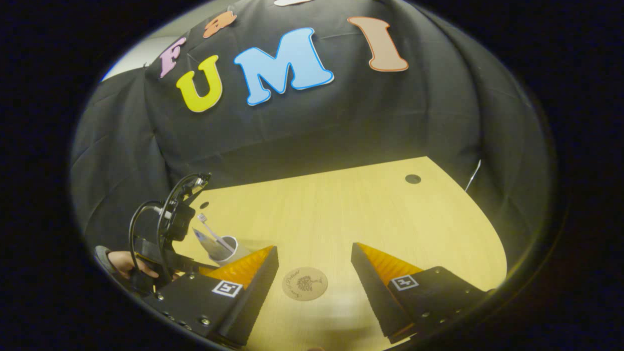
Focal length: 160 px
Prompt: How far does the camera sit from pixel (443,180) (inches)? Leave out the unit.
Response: 15.8

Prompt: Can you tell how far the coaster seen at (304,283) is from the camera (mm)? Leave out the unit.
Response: 253

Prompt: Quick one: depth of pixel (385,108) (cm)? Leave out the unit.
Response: 47.4

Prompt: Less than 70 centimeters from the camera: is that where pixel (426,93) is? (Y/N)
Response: Y

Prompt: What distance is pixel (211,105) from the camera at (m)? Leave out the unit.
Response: 0.585

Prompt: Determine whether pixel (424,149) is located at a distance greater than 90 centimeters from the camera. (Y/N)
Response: N

